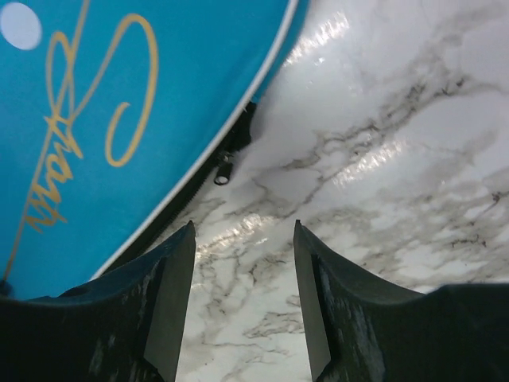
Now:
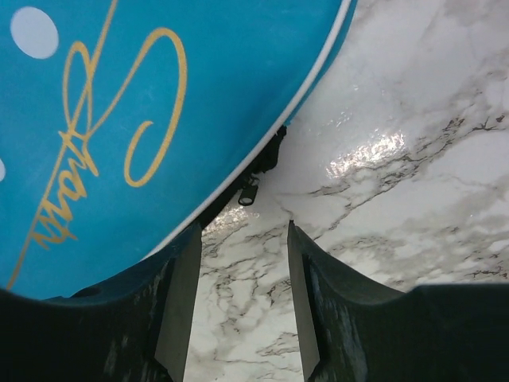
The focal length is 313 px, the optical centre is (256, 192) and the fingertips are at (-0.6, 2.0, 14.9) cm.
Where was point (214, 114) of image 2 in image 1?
[183, 92]
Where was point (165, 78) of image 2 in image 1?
[137, 61]
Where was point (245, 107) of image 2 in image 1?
[211, 82]
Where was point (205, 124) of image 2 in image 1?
[175, 101]
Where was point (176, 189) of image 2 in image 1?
[152, 166]
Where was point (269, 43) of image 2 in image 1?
[229, 19]
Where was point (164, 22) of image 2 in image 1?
[134, 9]
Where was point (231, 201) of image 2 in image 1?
[206, 180]
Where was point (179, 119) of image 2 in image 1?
[153, 100]
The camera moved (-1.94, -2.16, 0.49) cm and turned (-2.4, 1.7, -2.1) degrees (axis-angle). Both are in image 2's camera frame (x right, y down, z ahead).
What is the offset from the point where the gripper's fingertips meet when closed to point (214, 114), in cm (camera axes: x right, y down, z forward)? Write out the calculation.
In image 1: (183, 92)
Lens distortion: small
Corrected for the turn = (183, 92) rotated by (2.4, -1.7, 2.1) degrees = (176, 74)
Parallax in y = 74 − 114 = -40 px
Pixels from centre = 74 − 192 = -118 px
Depth = (focal length × move down − pixels from centre × move ahead) ÷ parallax = (313 × (-2.16) − (-118) × 0.49) ÷ (-40) = (-676.08 − (-57.82)) ÷ (-40) = -618.26 ÷ (-40) = 15.5 cm
Right of the camera = (x − centre x) × depth ÷ focal length = (214 − 256) × 15.5 ÷ 313 = -2.1 cm
Down from the camera = (y − centre y) × depth ÷ focal length = (114 − 192) × 15.5 ÷ 313 = -3.9 cm
From the fingertips = (right, down, depth) − fingertips = (-2.1, -3.9, 15.5) − (-0.6, 2.0, 14.9) = (-1.5, -5.9, 0.6) cm
Between the fingers? no
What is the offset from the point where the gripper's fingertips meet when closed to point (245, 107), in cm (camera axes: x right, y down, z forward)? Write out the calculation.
In image 1: (211, 82)
Lens distortion: small
Corrected for the turn = (211, 82) rotated by (2.4, -1.7, 2.1) degrees = (205, 65)
Parallax in y = 65 − 107 = -42 px
Pixels from centre = 65 − 192 = -127 px
Depth = (focal length × move down − pixels from centre × move ahead) ÷ parallax = (313 × (-2.16) − (-127) × 0.49) ÷ (-42) = (-676.08 − (-62.23)) ÷ (-42) = -613.85 ÷ (-42) = 14.6 cm
Right of the camera = (x − centre x) × depth ÷ focal length = (245 − 256) × 14.6 ÷ 313 = -0.5 cm
Down from the camera = (y − centre y) × depth ÷ focal length = (107 − 192) × 14.6 ÷ 313 = -4.0 cm
From the fingertips = (right, down, depth) − fingertips = (-0.5, -4.0, 14.6) − (-0.6, 2.0, 14.9) = (0.1, -6.0, -0.3) cm
Between the fingers? no
